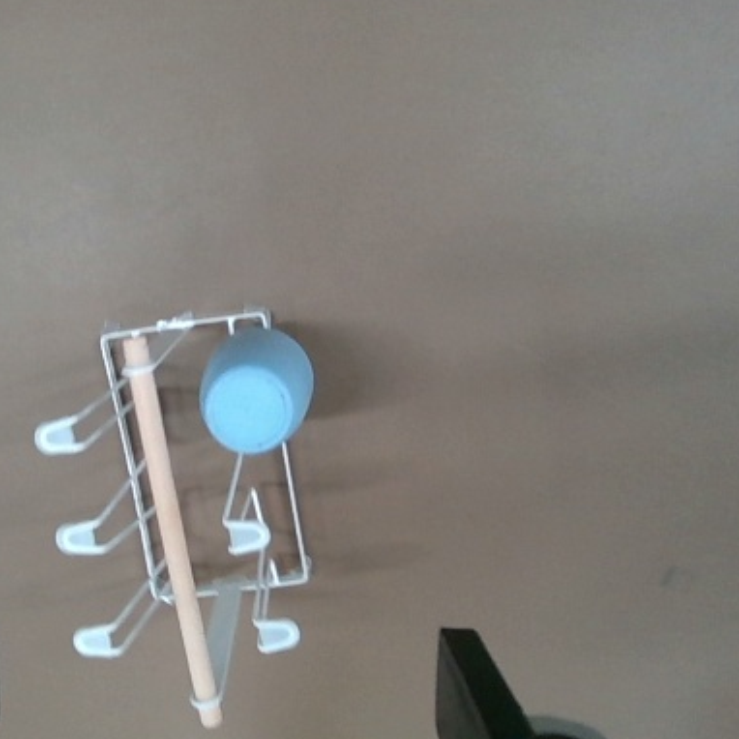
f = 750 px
How far is the small light blue plastic cup displaced sideways from the gripper fingers?
Right by 0.8 centimeters.
How far must the jaws travel forward to reach the level of the small light blue plastic cup?
Roughly 27.6 centimeters.
